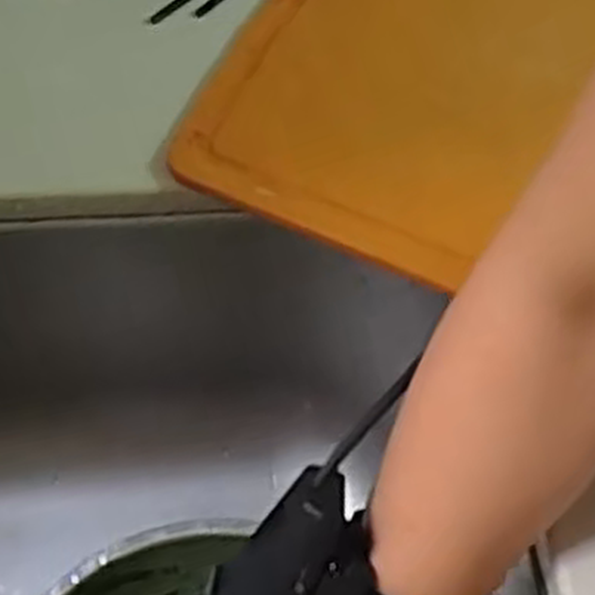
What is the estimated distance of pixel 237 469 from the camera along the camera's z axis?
64.9 centimetres

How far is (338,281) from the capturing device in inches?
22.00

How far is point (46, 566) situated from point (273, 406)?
172 mm

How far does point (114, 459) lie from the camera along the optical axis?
632 mm

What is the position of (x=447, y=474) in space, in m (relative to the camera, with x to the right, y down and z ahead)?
(0.052, 0.060, 0.352)

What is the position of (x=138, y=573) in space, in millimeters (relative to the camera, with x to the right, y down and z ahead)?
(-88, 151, 570)

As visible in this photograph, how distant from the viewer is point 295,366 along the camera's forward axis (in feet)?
1.989

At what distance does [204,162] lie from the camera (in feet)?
1.589

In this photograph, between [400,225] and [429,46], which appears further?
[429,46]

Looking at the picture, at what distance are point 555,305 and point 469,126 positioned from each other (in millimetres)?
191

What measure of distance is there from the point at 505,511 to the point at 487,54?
0.262 meters

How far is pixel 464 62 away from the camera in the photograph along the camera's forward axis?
1.694 feet

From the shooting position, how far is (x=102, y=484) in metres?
0.637

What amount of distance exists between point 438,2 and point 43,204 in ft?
0.823

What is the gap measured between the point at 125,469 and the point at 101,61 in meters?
0.256

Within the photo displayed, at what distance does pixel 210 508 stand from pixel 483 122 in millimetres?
310

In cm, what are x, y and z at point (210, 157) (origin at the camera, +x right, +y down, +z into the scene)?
(-4.3, -7.0, 48.5)

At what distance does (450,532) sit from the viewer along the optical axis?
14.13 inches

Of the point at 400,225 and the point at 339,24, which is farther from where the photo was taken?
the point at 339,24

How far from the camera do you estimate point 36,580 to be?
635mm
